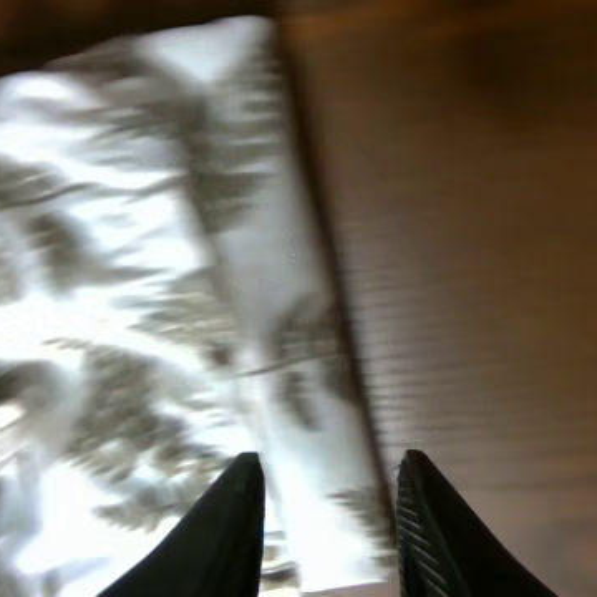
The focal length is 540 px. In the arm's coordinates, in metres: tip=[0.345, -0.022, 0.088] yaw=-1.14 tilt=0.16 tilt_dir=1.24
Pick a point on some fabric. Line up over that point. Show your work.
Fabric: pixel (72, 337)
Spot straight below the gripper: (364, 307)
Error right in the image ≈ -0.092 m
Error up in the image ≈ -0.004 m
Image right, in the arm's axes = (cos(yaw), sin(yaw)) = (cos(-1.14), sin(-1.14)) = (0.418, -0.909)
Image up, in the arm's axes = (-sin(yaw), cos(yaw)) = (0.909, 0.418)
Move = error right × image right + error up × image up = -0.092 × (0.418, -0.909) + (-0.004) × (0.909, 0.418) = (-0.042, 0.082) m
Target = tip + move = (0.345, -0.022) + (-0.042, 0.082) = (0.303, 0.060) m
Length of the move = √((-0.042)² + 0.082²) = 0.092 m
Lined up already (within 0.02 m)? 0.092 ≥ 0.02, so no
